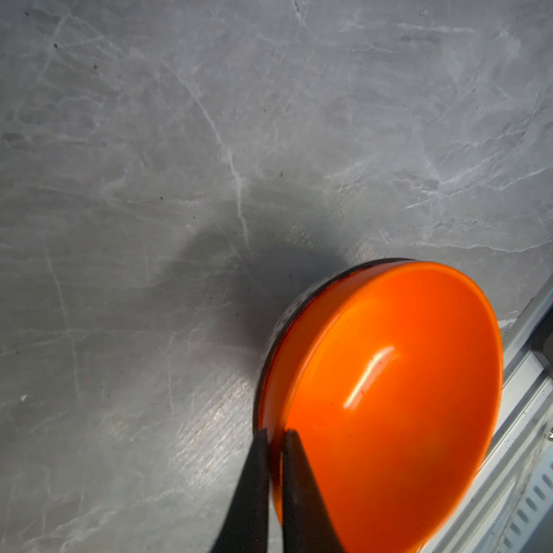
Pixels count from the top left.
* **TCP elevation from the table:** 3.2 in.
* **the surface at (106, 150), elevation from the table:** 0.0 in.
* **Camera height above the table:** 6.6 in.
